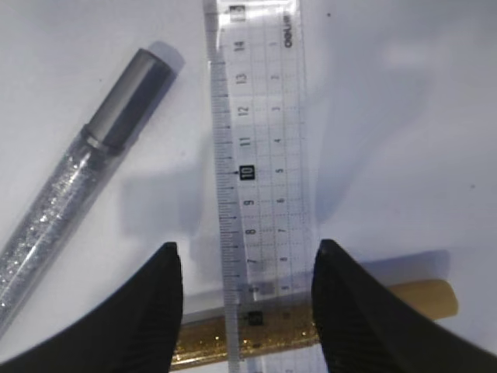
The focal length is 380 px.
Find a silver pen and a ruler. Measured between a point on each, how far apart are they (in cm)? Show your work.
Silver pen: at (78, 187), depth ≈ 11.9 cm
Ruler: at (260, 155), depth ≈ 13.0 cm
Difference in the image plane ≈ 5.8 cm
Depth difference = 13.0 - 11.9 = 1.1 cm
Total distance = √(difference in the image plane² + depth difference²) = √(5.8² + 1.1²) = 5.9 cm
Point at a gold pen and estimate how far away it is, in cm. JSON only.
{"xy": [291, 329], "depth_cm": 13.3}
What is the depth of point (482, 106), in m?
0.13
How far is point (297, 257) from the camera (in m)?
0.14
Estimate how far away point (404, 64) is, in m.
0.12
